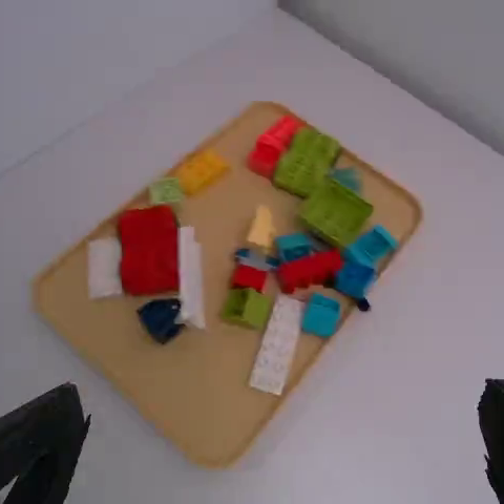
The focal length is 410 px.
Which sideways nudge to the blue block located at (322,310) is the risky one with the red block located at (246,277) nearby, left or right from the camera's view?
Left

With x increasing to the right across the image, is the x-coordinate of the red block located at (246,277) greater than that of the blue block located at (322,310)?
No

